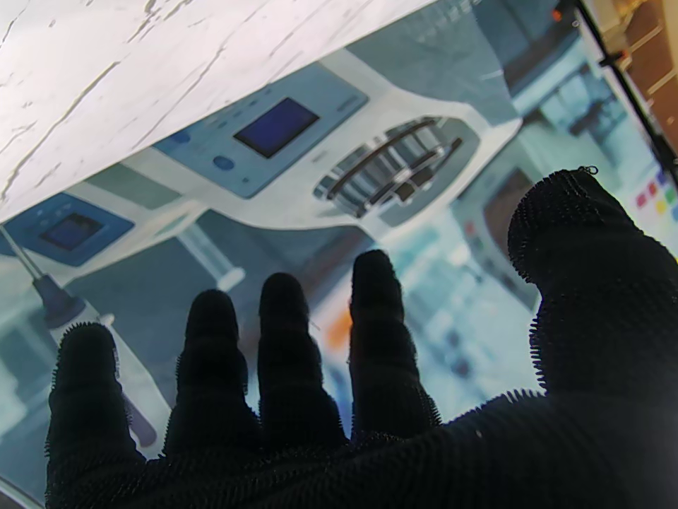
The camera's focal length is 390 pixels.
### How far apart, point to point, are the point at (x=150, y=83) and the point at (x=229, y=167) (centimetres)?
Around 31.5 centimetres.

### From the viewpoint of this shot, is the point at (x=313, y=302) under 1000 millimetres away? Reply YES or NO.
YES.

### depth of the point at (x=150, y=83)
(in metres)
Around 0.231 metres.

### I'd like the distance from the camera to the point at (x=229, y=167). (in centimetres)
Around 54.3 centimetres.

